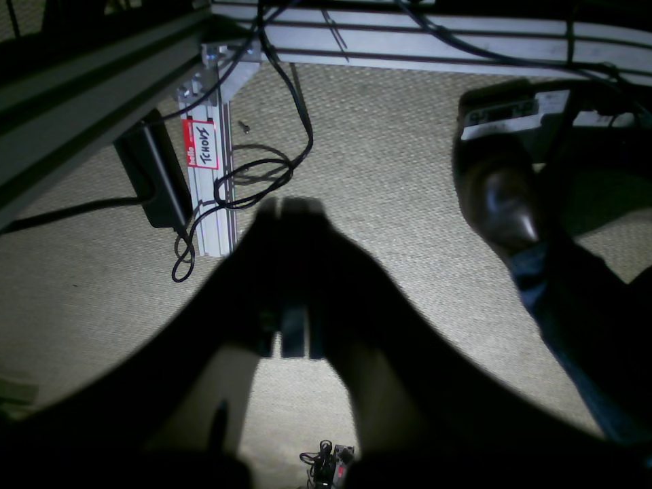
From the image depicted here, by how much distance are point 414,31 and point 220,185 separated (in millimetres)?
385

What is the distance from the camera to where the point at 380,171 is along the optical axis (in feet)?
2.203

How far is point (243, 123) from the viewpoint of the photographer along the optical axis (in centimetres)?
62.7

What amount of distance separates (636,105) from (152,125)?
2.312ft

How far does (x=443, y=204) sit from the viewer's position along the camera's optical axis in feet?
2.310

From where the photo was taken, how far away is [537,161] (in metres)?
0.613

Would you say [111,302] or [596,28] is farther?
[111,302]

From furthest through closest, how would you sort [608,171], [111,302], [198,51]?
[111,302], [608,171], [198,51]

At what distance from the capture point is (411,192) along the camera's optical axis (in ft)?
2.279

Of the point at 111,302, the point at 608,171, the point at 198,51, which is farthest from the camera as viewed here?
the point at 111,302

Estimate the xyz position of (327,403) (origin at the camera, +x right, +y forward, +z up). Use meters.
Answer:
(0.003, 1.220, -0.521)

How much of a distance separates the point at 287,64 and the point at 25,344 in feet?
3.815

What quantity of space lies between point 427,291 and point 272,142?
46.5 cm

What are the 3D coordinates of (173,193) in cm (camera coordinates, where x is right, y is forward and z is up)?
(-27.9, 66.3, 9.3)

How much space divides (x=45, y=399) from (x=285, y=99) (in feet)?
4.618

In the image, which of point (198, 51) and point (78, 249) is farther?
point (78, 249)

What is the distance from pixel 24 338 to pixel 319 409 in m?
0.944

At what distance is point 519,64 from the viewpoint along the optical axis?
487mm

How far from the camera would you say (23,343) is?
107.3cm

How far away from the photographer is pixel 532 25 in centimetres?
45.4

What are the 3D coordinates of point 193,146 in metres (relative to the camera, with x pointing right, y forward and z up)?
(-0.221, 0.608, 0.164)

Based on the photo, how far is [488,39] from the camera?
0.468 meters
